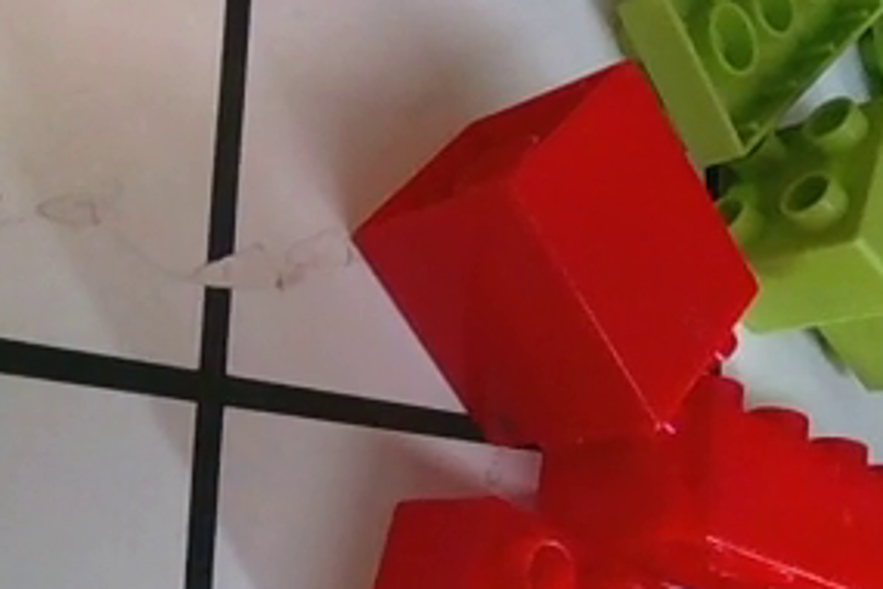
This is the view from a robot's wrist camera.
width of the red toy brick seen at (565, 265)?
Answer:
0.043m.
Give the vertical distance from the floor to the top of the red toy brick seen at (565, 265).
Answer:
0.031m.
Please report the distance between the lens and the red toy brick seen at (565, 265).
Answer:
0.149m.
